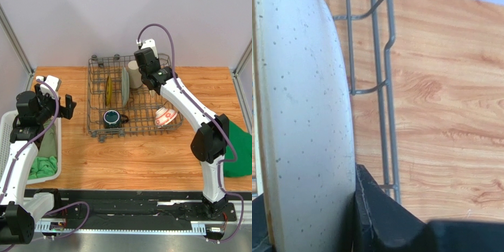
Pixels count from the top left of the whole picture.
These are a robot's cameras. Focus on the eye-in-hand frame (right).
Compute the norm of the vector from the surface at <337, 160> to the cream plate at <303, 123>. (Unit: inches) 0.7 inches
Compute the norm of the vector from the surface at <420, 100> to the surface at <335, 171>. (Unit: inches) 14.7 inches
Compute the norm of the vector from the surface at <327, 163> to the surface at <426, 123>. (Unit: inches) 14.7 inches
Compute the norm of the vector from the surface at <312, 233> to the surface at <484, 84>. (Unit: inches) 18.3 inches
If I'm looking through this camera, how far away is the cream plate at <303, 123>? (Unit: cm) 8.1 centimetres
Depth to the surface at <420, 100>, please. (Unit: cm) 45.9 centimetres
